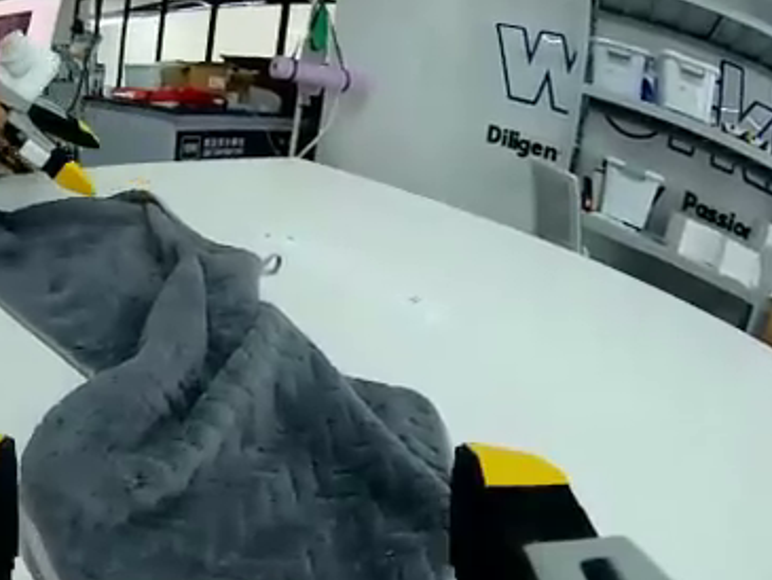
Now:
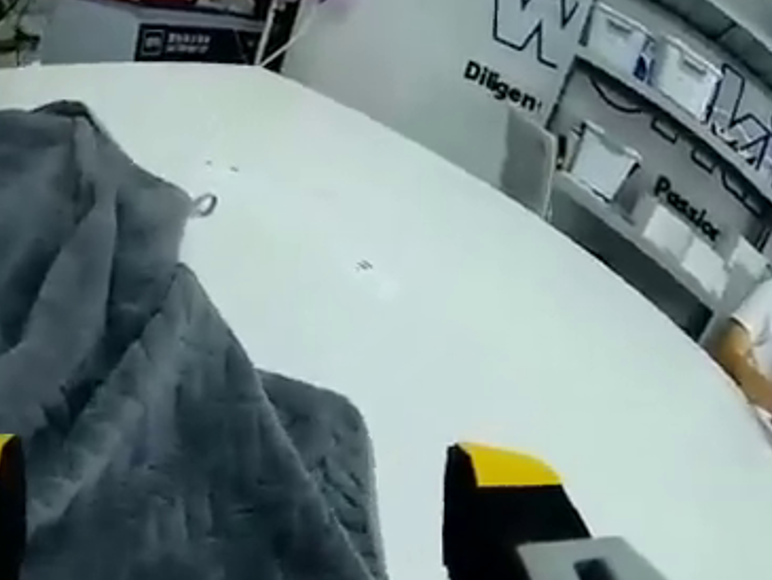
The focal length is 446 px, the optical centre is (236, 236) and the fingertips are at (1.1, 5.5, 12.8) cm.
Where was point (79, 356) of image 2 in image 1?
[188, 364]
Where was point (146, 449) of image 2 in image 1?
[254, 433]
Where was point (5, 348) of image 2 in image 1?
[116, 363]
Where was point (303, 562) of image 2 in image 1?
[400, 500]
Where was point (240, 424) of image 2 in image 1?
[330, 407]
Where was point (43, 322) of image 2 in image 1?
[152, 343]
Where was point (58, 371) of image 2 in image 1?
[172, 374]
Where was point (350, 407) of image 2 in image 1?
[421, 397]
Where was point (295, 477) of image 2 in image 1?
[384, 439]
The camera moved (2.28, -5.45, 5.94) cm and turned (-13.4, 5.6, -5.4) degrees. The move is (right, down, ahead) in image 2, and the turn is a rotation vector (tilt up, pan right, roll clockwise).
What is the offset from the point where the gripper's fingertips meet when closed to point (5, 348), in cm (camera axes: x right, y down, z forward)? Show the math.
Same point in image 1: (116, 363)
Lens distortion: noticeable, but triangulation still works here
With the camera's turn undone = (116, 363) rotated by (13.4, -5.6, 5.4) degrees = (66, 244)
Shift in y = 244 − 348 = -104 px
Pixels from centre = 244 − 236 = 8 px
Depth = (focal length × move down − pixels from centre × move ahead) / shift = (446 × (-5.45) − 8 × 5.94) / (-104) = (-2430.7 − 47.52) / (-104) = -2478.22 / (-104) = 23.8 cm
Right of the camera ≈ -14.0 cm
Down from the camera ≈ 6.7 cm
Offset = (right, down, depth) − fingertips = (-14.0, 6.7, 23.8) − (1.1, 5.5, 12.8) = (-15.1, 1.2, 11.0) cm
If I closed now, would that point be between the fingertips? no
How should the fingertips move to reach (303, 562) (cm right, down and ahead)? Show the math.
Same point in image 1: (400, 500)
Lens distortion: too large to triangulate
Estimated depth ≈ 16.7 cm
Right of the camera ≈ 3.1 cm
Down from the camera ≈ 15.3 cm
Offset = (right, down, depth) − fingertips = (3.1, 15.3, 16.7) − (1.1, 5.5, 12.8) = (2.0, 9.8, 3.9) cm
If I closed now, would that point be between the fingertips? no
